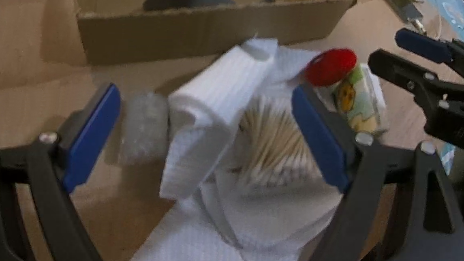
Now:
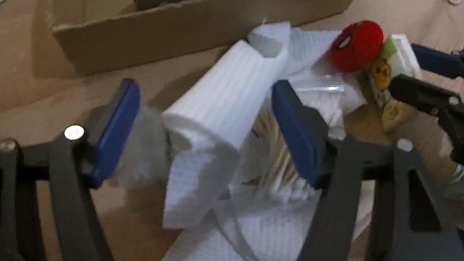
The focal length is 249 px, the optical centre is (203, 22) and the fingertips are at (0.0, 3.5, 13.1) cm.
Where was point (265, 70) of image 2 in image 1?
[255, 70]
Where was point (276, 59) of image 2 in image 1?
[265, 63]
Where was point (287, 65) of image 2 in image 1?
[272, 72]
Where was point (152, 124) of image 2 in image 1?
[157, 107]
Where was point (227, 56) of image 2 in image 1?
[223, 57]
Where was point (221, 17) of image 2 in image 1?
[220, 27]
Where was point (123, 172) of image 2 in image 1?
[123, 149]
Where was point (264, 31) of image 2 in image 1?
[255, 43]
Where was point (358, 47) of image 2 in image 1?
[332, 68]
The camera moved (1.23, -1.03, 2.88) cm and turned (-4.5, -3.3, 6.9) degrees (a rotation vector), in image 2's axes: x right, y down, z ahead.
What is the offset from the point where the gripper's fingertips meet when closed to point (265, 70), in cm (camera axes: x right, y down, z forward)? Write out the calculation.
Same point in image 1: (255, 70)
Lens distortion: small
Corrected for the turn = (255, 70) rotated by (4.5, 3.3, -6.9) degrees = (274, 43)
Disparity in y = 43 - 70 = -27 px
Pixels from centre = 43 - 22 = 21 px
Depth = (focal length · move down - pixels from centre · move ahead) / disparity = (249 · (-1.03) - 21 · 2.88) / (-27) = (-256.47 - 60.48) / (-27) = -316.95 / (-27) = 11.7 cm
Right of the camera = (x - centre x) · depth / focal length = (265 - 203) · 11.7 / 249 = 2.9 cm
Down from the camera = (y - centre y) · depth / focal length = (70 - 22) · 11.7 / 249 = 2.3 cm
From the fingertips = (right, down, depth) - fingertips = (2.9, 2.3, 11.7) - (0.0, 3.5, 13.1) = (2.9, -1.2, -1.4) cm
Between the fingers? maybe
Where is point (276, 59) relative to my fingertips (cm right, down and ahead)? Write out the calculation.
Same point in image 1: (265, 63)
Lens distortion: small
Corrected for the turn = (265, 63) rotated by (4.5, 3.3, -6.9) degrees = (283, 35)
Disparity in y = 35 - 59 = -24 px
Pixels from centre = 35 - 22 = 13 px
Depth = (focal length · move down - pixels from centre · move ahead) / disparity = (249 · (-1.03) - 13 · 2.88) / (-24) = (-256.47 - 37.44) / (-24) = -293.91 / (-24) = 12.2 cm
Right of the camera ≈ 3.7 cm
Down from the camera ≈ 1.9 cm
From the fingertips = (right, down, depth) - fingertips = (3.7, 1.9, 12.2) - (0.0, 3.5, 13.1) = (3.7, -1.6, -0.9) cm
Between the fingers? no
